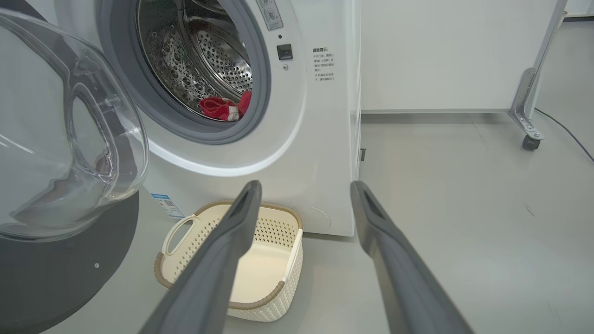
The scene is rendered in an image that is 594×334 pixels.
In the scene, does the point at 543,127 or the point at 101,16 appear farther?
the point at 543,127

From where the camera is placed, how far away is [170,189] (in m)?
0.59

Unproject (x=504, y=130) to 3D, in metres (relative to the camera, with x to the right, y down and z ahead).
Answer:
(0.767, -0.132, 0.813)

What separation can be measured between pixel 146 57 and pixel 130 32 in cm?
5.5

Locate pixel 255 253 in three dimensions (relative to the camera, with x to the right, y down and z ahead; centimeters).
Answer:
(-10.1, 21.9, 57.2)

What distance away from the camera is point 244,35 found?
31.9 cm

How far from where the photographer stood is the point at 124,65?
41.1 cm

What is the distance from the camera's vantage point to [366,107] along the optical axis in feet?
3.08

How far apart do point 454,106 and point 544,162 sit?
326mm

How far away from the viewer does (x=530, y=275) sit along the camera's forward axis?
1.428 feet

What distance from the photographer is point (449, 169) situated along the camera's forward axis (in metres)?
0.71

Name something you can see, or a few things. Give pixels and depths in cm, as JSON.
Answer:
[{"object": "wheeled stand leg", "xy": [523, 118], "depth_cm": 76.5}, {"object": "clothes", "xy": [222, 108], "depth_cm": 50.8}]

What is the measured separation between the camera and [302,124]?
37.4 centimetres

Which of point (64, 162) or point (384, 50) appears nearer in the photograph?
point (64, 162)

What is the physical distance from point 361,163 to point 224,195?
0.47 metres

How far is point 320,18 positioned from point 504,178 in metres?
0.72

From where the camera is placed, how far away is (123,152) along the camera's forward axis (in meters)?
0.28

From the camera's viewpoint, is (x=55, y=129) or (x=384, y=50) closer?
(x=55, y=129)
